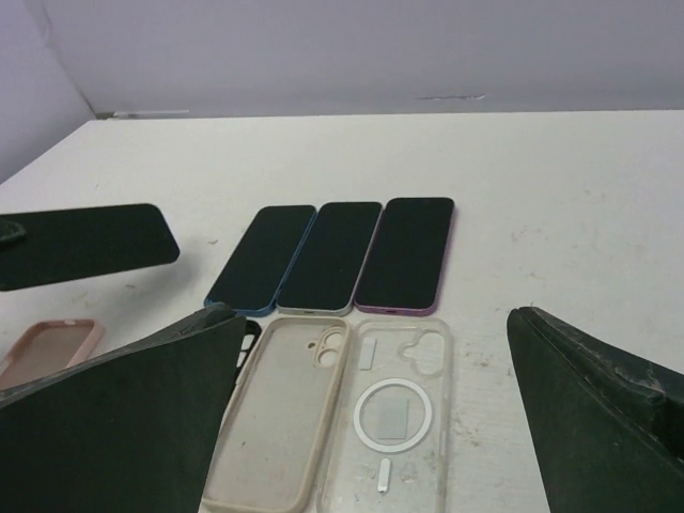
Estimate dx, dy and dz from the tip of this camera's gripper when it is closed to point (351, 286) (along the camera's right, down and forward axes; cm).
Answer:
(-0.1, 0.9, 25.8)

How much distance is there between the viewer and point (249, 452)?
321 millimetres

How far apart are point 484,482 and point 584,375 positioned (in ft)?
0.702

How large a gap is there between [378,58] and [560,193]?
332mm

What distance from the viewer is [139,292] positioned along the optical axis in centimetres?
48.1

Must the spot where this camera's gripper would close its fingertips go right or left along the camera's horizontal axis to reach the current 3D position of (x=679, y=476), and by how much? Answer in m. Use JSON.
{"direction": "right", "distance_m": 0.038}

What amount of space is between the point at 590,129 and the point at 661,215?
16.3 centimetres

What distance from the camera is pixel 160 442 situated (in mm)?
100

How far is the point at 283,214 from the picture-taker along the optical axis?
0.510 meters

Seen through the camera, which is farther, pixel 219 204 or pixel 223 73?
pixel 223 73

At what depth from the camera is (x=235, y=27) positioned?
685mm

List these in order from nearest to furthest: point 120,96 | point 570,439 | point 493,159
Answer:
point 570,439 < point 493,159 < point 120,96

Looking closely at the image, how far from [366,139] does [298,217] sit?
175 mm

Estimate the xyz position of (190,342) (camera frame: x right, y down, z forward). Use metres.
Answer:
(-0.036, 0.021, 0.115)

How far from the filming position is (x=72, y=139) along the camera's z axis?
2.725 feet

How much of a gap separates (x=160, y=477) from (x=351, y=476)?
21.9 cm

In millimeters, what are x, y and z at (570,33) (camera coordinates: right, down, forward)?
(272, -266, 527)

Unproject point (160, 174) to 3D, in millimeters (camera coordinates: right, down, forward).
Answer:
(-248, -113, 662)

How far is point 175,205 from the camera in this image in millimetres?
591

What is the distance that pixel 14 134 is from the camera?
31.60 inches

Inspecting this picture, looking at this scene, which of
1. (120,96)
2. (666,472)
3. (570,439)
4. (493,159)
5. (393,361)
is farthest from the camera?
(120,96)

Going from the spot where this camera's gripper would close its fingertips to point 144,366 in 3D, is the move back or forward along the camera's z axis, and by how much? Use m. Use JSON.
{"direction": "back", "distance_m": 0.054}

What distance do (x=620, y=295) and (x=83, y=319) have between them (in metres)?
0.485

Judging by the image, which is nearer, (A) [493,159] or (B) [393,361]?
(B) [393,361]

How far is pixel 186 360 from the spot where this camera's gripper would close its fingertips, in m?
0.060

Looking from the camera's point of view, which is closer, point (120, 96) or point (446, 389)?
point (446, 389)

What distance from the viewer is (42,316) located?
489 mm
